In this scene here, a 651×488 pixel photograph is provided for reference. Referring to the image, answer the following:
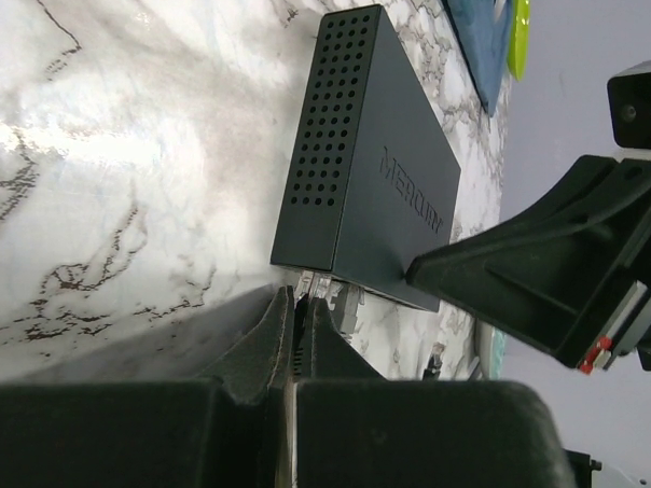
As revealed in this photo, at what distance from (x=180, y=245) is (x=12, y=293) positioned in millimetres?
41

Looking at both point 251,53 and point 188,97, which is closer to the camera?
point 188,97

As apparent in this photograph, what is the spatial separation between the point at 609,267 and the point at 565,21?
666mm

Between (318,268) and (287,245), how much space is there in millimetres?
15

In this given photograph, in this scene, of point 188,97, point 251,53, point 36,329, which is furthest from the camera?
point 251,53

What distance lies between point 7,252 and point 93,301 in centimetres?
2.0

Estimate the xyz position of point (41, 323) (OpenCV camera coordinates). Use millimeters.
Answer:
(-57, 16, 83)

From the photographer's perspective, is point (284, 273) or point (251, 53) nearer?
point (251, 53)

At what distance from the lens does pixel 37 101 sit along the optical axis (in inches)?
3.13

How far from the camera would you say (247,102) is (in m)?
0.131

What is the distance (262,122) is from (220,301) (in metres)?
0.059

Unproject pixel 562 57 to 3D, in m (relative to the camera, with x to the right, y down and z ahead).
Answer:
(0.383, -0.302, 0.683)

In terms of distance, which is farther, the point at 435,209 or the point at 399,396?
the point at 435,209

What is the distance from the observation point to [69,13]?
3.28 inches

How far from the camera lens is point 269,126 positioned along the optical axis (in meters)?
0.142

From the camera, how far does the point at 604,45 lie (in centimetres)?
65.6

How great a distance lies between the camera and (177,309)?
11.4 cm

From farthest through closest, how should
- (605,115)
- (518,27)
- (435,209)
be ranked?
(605,115)
(518,27)
(435,209)

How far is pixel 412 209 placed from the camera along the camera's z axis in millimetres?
202

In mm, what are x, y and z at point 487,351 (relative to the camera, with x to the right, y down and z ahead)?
(214, 142, 550)

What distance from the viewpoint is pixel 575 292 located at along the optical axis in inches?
7.89

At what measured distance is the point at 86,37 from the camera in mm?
87

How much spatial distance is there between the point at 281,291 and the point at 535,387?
2.414 feet
